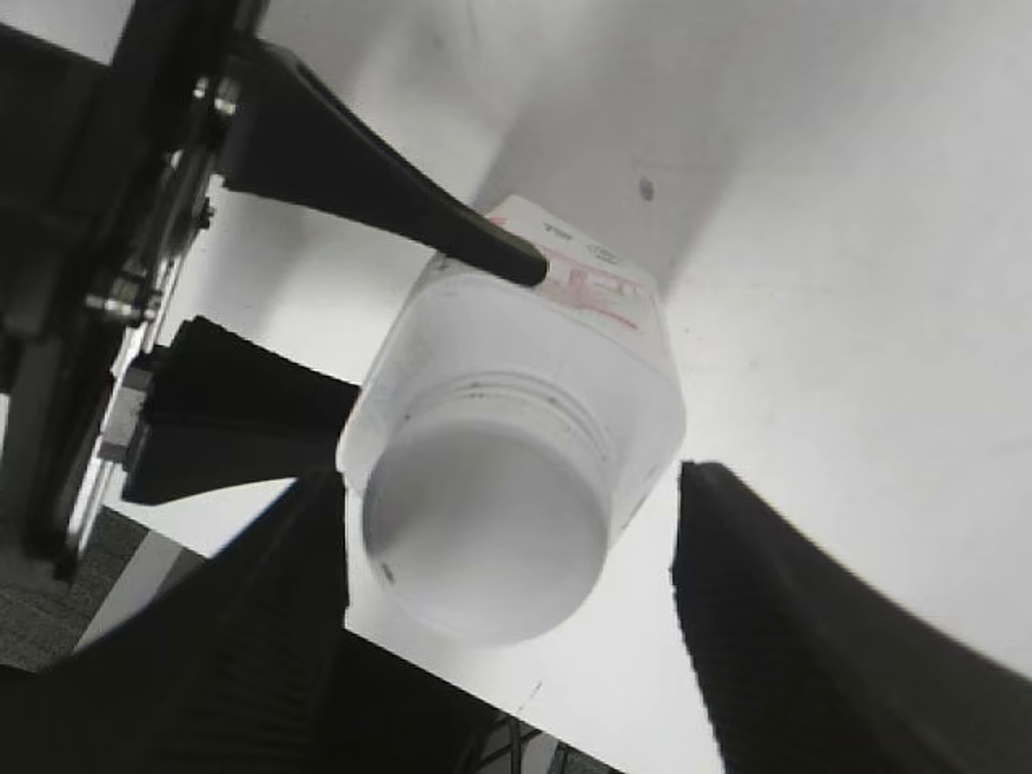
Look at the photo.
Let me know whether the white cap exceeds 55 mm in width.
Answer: no
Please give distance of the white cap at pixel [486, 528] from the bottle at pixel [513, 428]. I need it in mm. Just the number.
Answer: 16
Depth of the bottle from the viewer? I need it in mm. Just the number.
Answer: 118
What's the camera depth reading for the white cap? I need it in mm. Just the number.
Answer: 121
